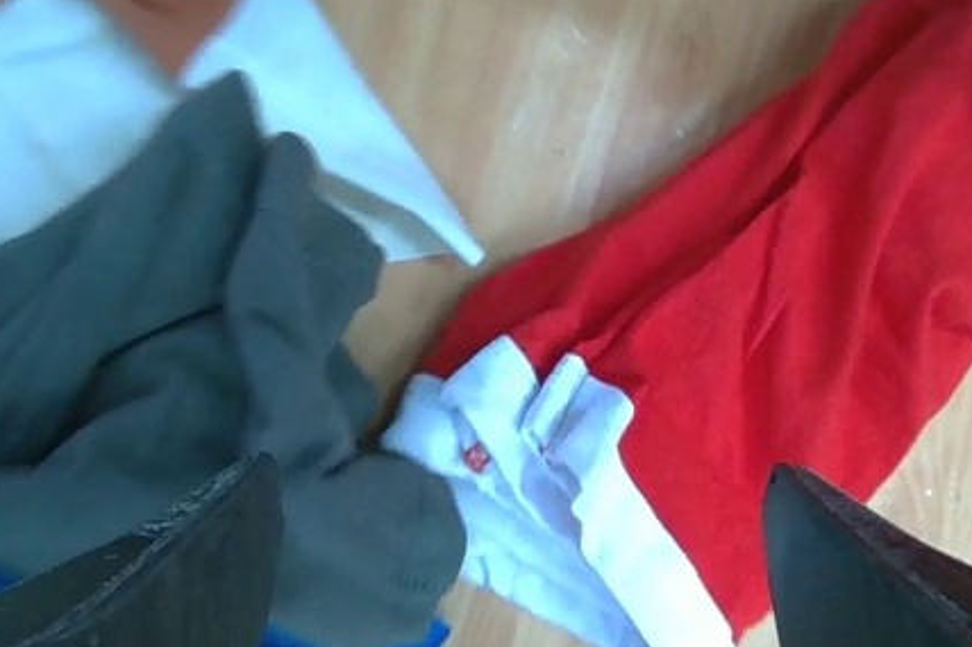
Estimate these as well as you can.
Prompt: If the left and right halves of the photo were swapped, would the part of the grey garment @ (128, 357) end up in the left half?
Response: no

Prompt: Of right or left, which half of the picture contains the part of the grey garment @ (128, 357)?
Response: left

